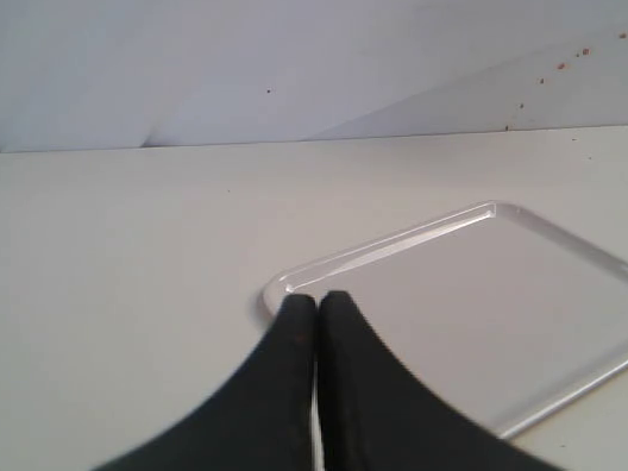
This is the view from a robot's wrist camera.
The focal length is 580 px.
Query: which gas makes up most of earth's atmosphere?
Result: nitrogen
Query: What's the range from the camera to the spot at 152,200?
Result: approx. 59.6 cm
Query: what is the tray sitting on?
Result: The tray is on a pale, flat surface like a tabletop.
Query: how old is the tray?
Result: can't tell from the photo
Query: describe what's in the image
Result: A shallow, light-coloured empty tray with rounded corners lies on a pale surface in front of a plain wall with a few dark specks, with dark gripper fingers at the bottom.
